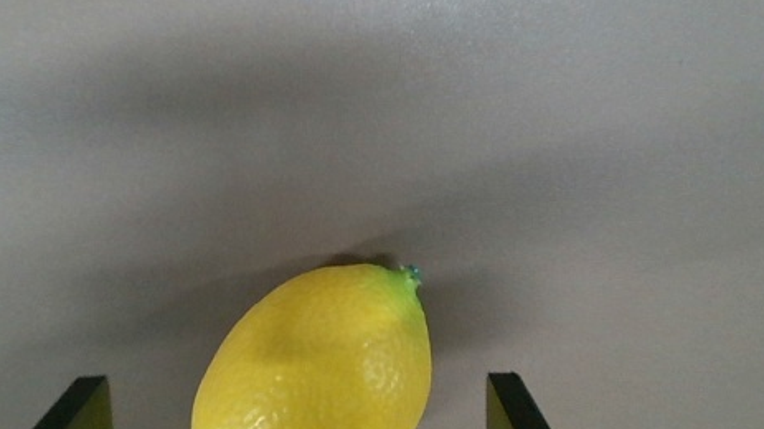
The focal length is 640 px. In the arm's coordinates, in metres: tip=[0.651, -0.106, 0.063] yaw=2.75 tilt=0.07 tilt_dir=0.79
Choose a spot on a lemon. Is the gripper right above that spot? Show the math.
Lemon: at (314, 388)
Spot straight below the gripper: (306, 343)
Error right in the image ≈ 0.003 m
Error up in the image ≈ -0.010 m
Image right, in the arm's axes = (cos(yaw), sin(yaw)) = (cos(2.75), sin(2.75)) = (-0.924, 0.382)
Image up, in the arm's axes = (-sin(yaw), cos(yaw)) = (-0.382, -0.924)
Move = error right × image right + error up × image up = 0.003 × (-0.924, 0.382) + (-0.010) × (-0.382, -0.924) = (0.001, 0.010) m
Target = tip + move = (0.651, -0.106) + (0.001, 0.010) = (0.652, -0.096) m
Distance to move = √(0.001² + 0.010²) = 0.010 m
Lined up (within 0.02 m)? 0.010 < 0.02, so yes
